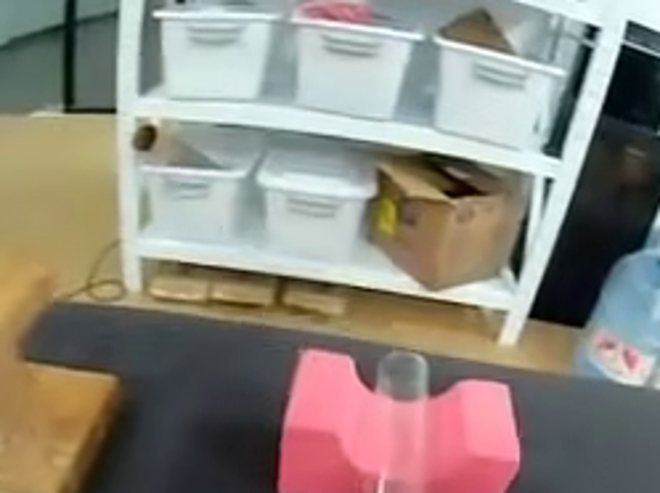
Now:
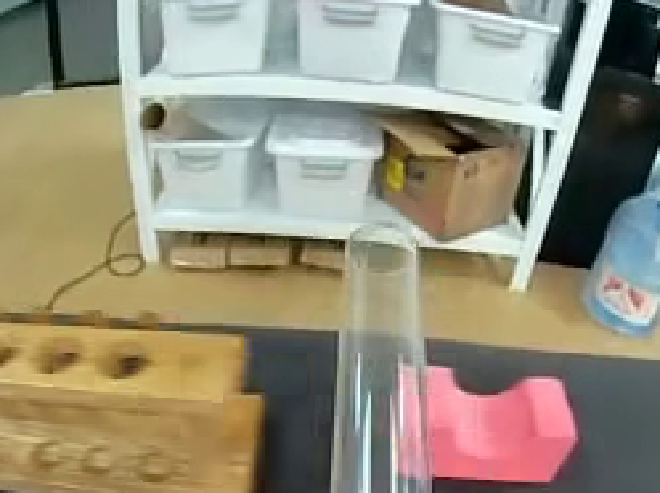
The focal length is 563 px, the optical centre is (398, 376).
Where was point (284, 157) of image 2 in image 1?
[275, 191]
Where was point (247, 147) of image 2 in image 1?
[238, 177]
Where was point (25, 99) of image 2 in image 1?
[33, 119]
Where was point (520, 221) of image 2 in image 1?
[514, 273]
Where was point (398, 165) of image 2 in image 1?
[391, 207]
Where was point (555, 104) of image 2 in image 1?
[556, 152]
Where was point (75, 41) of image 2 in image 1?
[89, 68]
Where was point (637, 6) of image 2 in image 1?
[645, 57]
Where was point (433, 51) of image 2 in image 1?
[434, 91]
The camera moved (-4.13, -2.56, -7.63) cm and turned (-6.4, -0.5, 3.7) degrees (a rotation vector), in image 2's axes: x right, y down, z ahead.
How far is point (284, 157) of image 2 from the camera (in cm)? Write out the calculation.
Same point in image 1: (275, 191)
Lens distortion: too large to triangulate
Depth: about 135.9 cm
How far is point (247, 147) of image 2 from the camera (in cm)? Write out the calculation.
Same point in image 1: (238, 177)
Lens distortion: too large to triangulate
Depth: about 135.9 cm
